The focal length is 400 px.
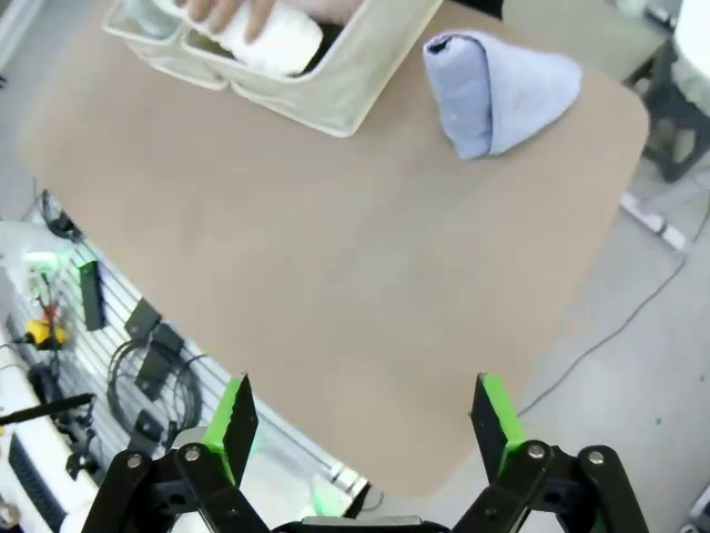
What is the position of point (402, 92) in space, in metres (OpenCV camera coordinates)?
(0.059, -0.232, 0.471)

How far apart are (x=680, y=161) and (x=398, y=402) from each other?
52.86 inches

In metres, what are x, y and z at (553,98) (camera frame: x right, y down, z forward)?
(0.217, -0.196, 0.376)

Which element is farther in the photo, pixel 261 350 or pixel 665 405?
pixel 665 405

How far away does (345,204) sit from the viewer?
18.93 inches

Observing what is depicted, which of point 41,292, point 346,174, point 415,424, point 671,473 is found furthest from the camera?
point 671,473

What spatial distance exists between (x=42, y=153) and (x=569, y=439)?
1.750 m

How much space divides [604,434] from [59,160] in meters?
1.769

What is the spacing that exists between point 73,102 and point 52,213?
306mm

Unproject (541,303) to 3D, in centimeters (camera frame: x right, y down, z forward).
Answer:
(20.9, 3.1, 41.9)

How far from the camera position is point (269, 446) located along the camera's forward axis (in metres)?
0.637

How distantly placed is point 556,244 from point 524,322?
9.6 centimetres

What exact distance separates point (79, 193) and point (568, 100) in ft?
2.608

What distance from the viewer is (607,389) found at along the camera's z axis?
46.14 inches

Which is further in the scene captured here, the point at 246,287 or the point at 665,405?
the point at 665,405

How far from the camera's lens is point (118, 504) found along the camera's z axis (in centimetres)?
7.4

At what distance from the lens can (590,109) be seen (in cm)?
41.0

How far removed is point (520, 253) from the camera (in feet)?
1.401

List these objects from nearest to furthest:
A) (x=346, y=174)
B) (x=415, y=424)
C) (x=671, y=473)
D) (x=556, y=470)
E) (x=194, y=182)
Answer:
(x=556, y=470)
(x=415, y=424)
(x=346, y=174)
(x=194, y=182)
(x=671, y=473)

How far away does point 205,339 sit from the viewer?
0.521m

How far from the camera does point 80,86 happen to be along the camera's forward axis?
0.647 meters

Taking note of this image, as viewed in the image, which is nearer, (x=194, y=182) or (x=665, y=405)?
(x=194, y=182)

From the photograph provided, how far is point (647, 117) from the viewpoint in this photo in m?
0.391
